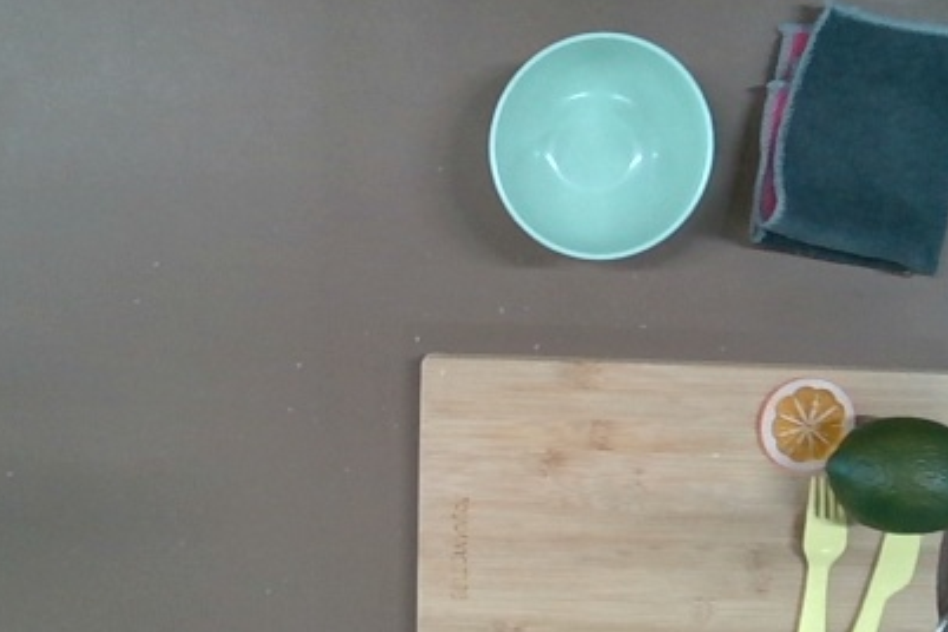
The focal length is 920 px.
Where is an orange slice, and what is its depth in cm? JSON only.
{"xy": [810, 416], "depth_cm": 54.7}
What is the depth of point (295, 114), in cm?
54.5
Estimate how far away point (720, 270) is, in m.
0.552
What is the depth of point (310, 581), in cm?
59.3
